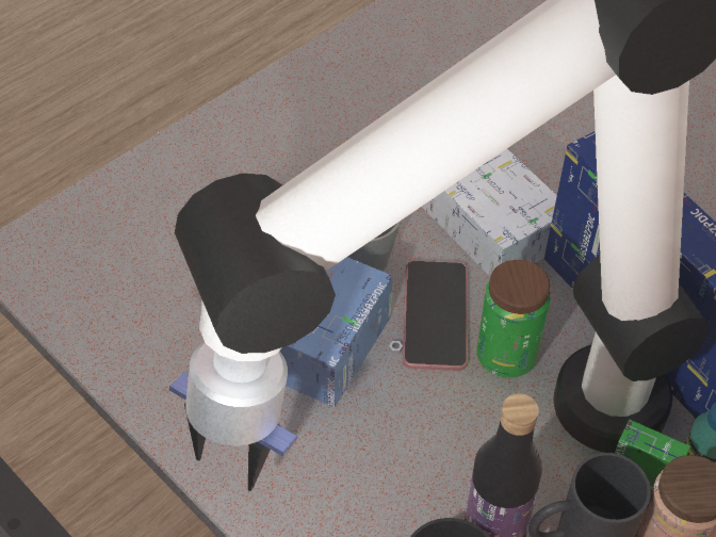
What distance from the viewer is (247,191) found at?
91.6cm

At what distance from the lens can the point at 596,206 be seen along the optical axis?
129.3 centimetres

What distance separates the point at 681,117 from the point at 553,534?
1.492 feet

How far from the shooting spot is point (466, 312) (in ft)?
4.521

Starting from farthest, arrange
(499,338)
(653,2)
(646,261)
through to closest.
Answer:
(499,338), (646,261), (653,2)

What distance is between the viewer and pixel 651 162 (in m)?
0.945

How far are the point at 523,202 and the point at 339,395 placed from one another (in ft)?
0.998

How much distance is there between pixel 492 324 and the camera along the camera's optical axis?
1.272 meters

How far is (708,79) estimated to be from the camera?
162.6 cm

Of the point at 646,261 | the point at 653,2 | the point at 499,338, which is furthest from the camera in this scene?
the point at 499,338

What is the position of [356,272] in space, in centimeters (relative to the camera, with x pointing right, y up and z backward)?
(-0.2, -0.4, -132.4)

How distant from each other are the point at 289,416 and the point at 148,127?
1475 millimetres

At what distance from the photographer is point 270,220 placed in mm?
893

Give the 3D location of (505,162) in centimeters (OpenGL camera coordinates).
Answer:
(16.9, 12.1, -144.2)

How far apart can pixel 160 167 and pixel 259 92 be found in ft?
0.566

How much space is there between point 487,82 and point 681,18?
0.433 feet

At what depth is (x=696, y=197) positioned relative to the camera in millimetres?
1498

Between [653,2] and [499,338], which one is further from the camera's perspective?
[499,338]

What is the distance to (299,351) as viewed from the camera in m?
1.261

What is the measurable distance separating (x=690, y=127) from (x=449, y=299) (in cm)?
42.2

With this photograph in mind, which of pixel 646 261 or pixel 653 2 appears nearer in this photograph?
pixel 653 2

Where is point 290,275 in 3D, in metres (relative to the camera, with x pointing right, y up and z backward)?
(-0.047, -0.005, -0.876)
